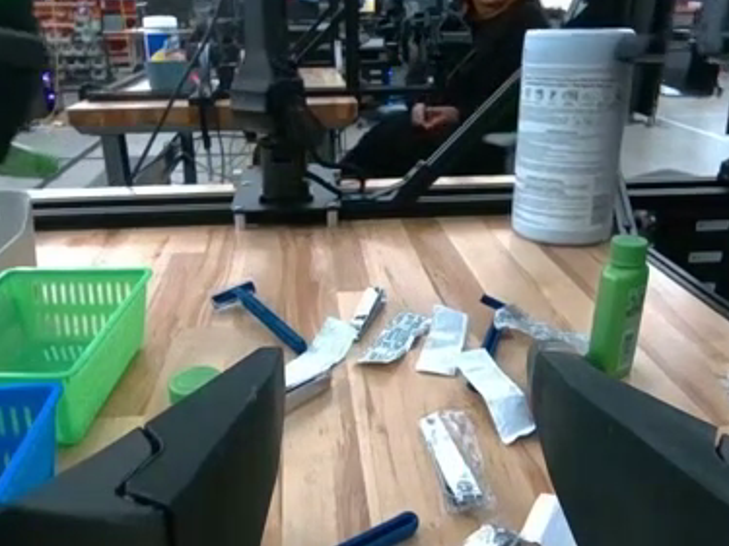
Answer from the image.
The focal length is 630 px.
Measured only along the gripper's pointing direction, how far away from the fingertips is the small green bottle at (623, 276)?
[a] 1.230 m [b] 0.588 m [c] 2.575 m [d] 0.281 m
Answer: d
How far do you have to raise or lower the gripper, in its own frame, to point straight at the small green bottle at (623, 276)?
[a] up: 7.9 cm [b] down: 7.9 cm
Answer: b
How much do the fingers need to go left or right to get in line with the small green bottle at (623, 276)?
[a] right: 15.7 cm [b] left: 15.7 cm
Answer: a
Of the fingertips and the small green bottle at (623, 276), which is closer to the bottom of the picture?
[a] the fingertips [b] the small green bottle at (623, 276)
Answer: a
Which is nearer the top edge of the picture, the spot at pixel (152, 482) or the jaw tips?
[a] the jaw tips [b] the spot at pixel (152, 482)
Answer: a
